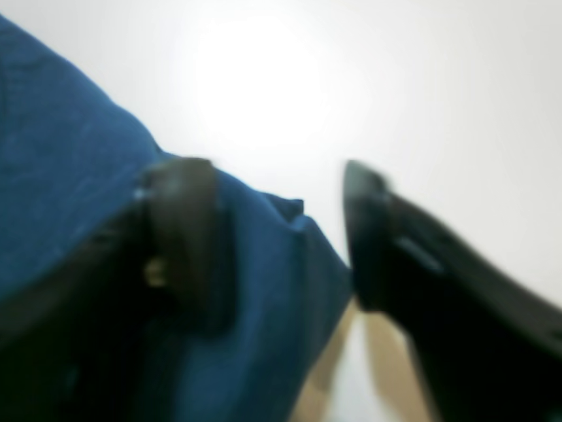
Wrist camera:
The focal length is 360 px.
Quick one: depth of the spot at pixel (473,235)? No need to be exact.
15 centimeters

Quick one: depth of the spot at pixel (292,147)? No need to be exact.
16 centimeters

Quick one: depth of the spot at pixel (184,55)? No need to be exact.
17 centimeters

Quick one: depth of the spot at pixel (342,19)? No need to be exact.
17 centimeters

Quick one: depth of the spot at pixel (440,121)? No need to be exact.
16 centimeters

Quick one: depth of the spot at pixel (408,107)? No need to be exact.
16 centimeters

